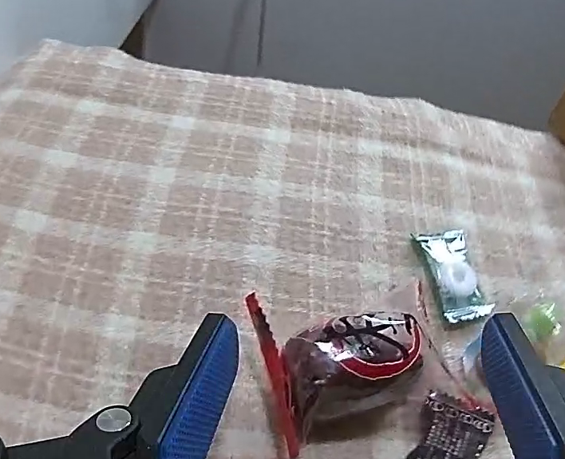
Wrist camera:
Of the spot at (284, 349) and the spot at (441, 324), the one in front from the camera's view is the spot at (284, 349).
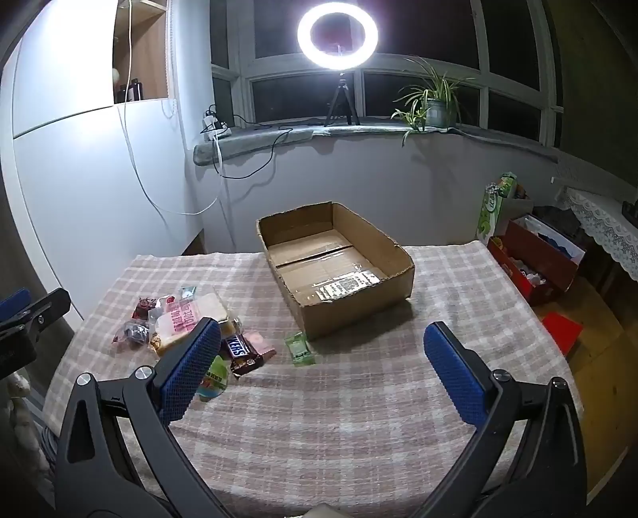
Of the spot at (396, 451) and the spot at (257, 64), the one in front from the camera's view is the spot at (396, 451).
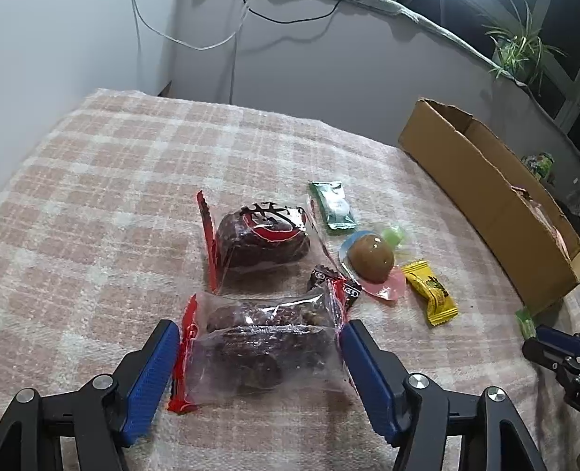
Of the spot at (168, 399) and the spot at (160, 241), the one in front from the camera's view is the spot at (168, 399).
